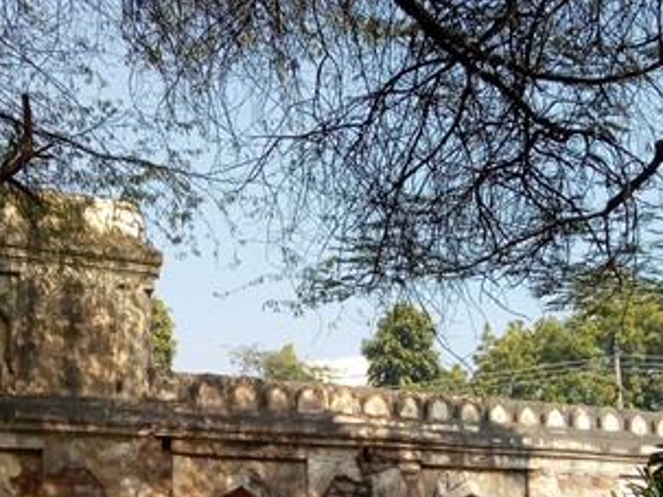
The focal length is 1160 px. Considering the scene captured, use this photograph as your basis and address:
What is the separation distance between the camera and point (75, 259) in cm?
1066

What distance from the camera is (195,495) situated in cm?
1098

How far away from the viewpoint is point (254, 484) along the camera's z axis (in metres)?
11.4

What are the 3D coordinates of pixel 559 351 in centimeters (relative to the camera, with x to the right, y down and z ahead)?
(636, 288, 3222)

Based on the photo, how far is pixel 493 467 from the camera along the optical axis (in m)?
12.9

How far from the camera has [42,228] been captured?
9711 millimetres

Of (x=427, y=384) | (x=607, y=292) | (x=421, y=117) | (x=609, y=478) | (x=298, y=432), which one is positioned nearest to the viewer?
(x=421, y=117)

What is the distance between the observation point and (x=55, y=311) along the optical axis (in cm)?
1075

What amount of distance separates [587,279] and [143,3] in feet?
9.41

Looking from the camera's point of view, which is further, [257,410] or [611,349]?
[611,349]

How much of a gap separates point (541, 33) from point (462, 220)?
127cm

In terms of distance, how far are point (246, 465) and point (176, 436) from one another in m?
0.84

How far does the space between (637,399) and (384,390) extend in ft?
62.2

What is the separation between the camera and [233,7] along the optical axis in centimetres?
490

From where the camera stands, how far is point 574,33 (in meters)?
4.63

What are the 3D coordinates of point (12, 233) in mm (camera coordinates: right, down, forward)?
(-2916, -132, 10689)

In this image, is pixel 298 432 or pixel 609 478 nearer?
pixel 298 432

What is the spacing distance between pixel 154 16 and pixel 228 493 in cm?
705

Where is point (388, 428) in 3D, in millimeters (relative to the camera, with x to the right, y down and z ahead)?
(604, 1904, 12193)

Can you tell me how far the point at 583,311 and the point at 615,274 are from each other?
1130 mm

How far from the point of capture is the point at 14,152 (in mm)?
5321

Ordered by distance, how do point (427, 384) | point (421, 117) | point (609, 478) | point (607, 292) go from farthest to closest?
1. point (427, 384)
2. point (609, 478)
3. point (607, 292)
4. point (421, 117)

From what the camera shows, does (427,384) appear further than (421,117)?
Yes
